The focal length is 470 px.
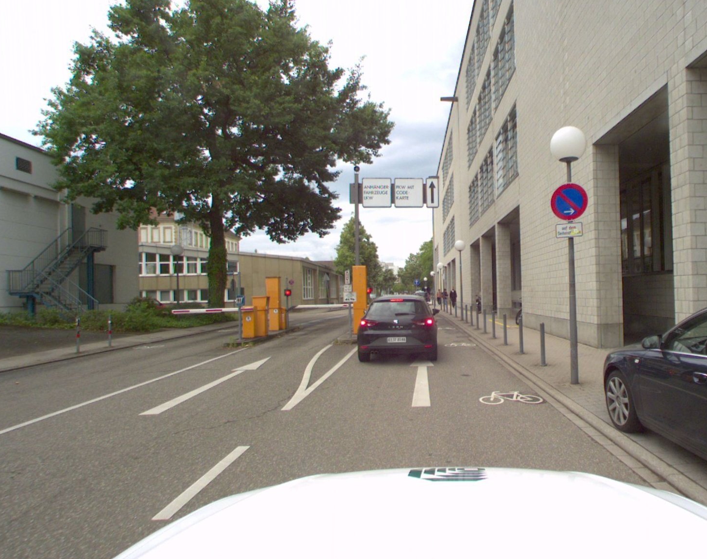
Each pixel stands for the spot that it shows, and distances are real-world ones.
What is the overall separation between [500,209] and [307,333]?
10604mm

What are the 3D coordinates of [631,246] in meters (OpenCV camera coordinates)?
(8.85, -1.06, 13.59)

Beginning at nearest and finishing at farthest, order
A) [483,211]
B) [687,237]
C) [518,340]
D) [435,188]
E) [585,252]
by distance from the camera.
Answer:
[687,237] < [585,252] < [518,340] < [435,188] < [483,211]

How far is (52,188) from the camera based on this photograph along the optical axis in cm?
2320

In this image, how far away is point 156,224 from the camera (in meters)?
22.3

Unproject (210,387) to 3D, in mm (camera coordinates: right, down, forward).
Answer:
(-2224, 1737, 8212)

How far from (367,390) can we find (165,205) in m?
18.1

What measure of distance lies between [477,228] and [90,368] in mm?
23085

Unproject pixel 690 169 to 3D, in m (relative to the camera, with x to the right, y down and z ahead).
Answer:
(5.25, -1.71, 6.52)

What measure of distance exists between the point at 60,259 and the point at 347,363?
853 inches

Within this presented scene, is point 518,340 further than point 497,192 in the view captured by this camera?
No

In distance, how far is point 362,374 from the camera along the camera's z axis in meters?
8.78

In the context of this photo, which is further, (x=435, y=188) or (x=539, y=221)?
(x=435, y=188)

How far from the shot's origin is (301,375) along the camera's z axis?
8.90 m

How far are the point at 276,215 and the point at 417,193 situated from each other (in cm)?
1653

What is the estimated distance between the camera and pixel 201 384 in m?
8.54

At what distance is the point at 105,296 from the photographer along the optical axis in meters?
30.8

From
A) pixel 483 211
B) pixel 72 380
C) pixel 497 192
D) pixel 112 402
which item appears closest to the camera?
pixel 112 402

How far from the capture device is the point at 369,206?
55.9ft

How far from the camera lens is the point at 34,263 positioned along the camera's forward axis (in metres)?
25.7

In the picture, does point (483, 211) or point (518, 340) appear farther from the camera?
point (483, 211)

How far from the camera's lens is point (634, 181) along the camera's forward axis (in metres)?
13.4

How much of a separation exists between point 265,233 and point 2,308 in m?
14.3
